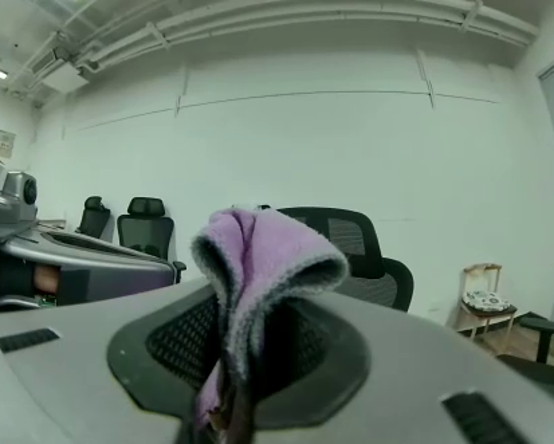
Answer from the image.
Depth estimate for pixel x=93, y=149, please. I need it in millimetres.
1900mm
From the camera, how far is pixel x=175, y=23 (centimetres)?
109.9cm
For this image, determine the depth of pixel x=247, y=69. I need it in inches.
62.7in
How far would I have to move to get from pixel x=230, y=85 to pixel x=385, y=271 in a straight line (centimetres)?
194.4cm
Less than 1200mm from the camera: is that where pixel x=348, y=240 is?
yes
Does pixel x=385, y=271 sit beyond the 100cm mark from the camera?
no
